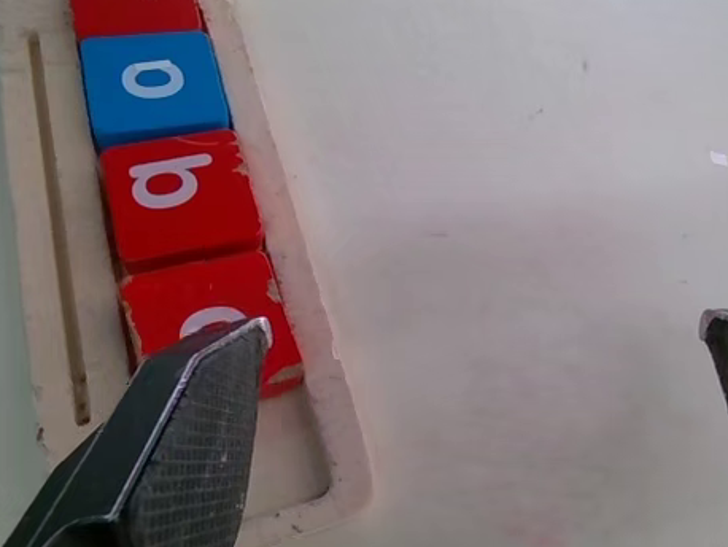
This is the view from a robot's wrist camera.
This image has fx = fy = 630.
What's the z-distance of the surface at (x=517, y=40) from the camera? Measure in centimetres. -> It's roughly 20.1 cm from the lens.
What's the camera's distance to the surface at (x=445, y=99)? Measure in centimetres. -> It's 18.3 cm away.
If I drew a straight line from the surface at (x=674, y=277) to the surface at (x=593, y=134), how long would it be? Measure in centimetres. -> Around 5.0 cm.
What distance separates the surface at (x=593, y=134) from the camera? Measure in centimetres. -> 18.5 cm from the camera.
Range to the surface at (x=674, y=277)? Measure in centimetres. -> It's about 16.1 cm away.
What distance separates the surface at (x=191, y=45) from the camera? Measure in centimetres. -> The camera is 16.4 cm from the surface at (x=191, y=45).
